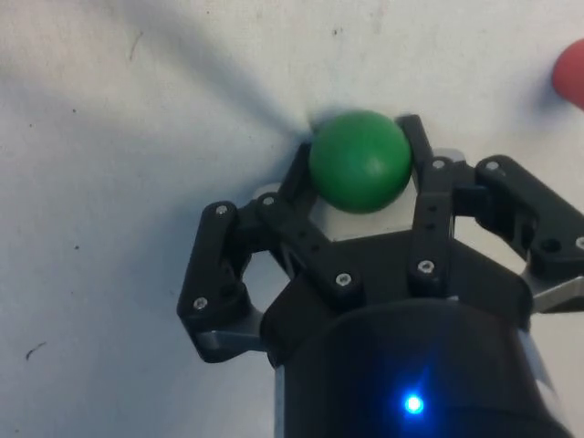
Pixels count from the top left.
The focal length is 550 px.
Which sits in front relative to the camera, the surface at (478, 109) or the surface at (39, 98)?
The surface at (39, 98) sits closer.

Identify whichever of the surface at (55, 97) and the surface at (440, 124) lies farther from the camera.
The surface at (440, 124), it's more distant.

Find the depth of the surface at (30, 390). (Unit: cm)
31.1 centimeters, roughly.

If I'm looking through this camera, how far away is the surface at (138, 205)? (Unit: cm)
Looks like 25.3 centimeters.

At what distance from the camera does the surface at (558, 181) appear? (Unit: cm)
Roughly 29.1 centimeters from the viewpoint.

